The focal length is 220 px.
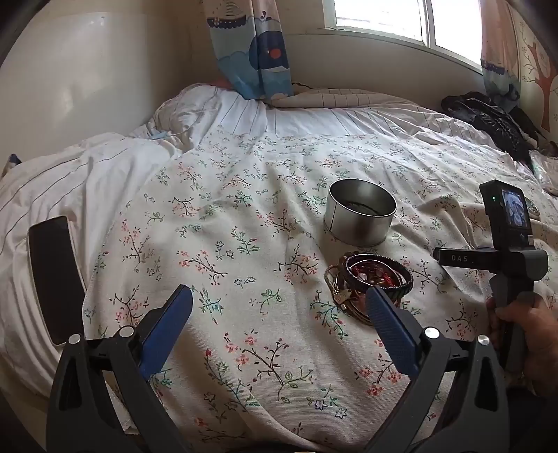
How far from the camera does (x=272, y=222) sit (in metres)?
0.327

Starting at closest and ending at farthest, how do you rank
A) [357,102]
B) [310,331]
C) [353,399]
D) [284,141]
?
1. [353,399]
2. [310,331]
3. [284,141]
4. [357,102]

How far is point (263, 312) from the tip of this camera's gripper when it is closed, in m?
0.090

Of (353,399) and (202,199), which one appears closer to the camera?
(353,399)

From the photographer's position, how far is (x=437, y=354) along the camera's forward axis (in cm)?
4.7

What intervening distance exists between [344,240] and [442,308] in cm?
15.4

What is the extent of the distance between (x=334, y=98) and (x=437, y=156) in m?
0.559

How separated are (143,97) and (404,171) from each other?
945mm

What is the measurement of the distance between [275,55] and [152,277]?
1037 millimetres

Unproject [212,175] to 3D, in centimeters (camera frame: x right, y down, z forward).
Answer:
(-13.9, -11.2, 44.2)

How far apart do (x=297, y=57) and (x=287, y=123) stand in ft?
1.770

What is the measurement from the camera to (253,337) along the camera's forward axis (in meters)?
0.178

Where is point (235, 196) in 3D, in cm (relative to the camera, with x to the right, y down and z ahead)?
(-6.7, -4.9, 34.2)

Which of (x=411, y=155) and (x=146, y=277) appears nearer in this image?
(x=146, y=277)

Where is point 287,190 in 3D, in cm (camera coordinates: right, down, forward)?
(1.7, -6.0, 35.4)

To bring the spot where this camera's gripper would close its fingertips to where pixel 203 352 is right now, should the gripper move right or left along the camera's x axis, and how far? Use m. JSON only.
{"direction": "left", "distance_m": 0.055}

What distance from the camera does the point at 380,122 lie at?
2.240ft

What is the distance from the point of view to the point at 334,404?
4.63 inches

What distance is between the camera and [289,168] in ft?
1.437

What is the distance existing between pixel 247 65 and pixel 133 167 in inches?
30.30

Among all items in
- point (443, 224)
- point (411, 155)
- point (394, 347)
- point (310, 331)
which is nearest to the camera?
point (394, 347)

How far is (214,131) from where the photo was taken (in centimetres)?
59.2

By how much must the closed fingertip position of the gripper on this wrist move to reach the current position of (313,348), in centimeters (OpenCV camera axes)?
(3.1, 7.2, 3.5)

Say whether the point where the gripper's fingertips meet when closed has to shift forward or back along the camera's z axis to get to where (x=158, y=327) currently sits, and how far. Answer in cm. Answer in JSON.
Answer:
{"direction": "back", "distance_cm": 5.8}

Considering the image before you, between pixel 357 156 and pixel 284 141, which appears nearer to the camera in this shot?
pixel 357 156

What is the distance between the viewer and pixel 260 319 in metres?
0.196

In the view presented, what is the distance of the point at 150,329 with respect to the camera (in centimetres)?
6.8
